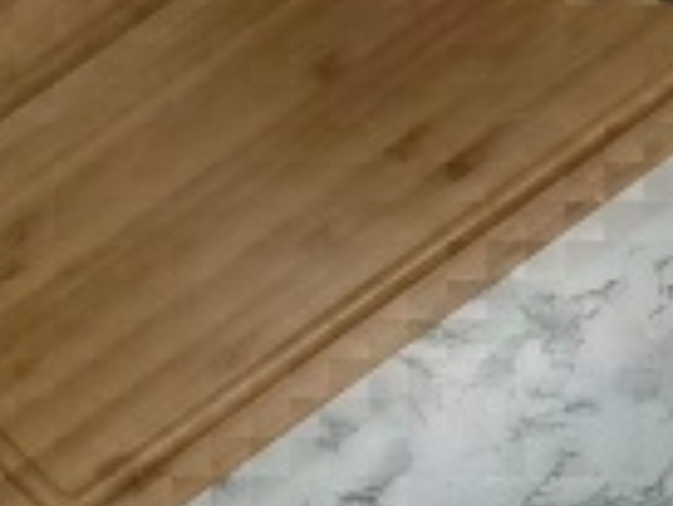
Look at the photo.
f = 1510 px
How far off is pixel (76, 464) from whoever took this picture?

49.1 centimetres from the camera.

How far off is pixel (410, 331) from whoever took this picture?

48.8 centimetres from the camera.

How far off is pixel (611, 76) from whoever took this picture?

48.4 centimetres from the camera.

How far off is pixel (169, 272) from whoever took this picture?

49.0 centimetres from the camera.

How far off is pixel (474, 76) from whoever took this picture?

48.6 centimetres from the camera.

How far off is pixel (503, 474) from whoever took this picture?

49.8 centimetres from the camera.

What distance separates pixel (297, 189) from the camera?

Somewhere near 48.8 centimetres.

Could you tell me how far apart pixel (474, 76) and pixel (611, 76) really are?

Roughly 4.4 centimetres.

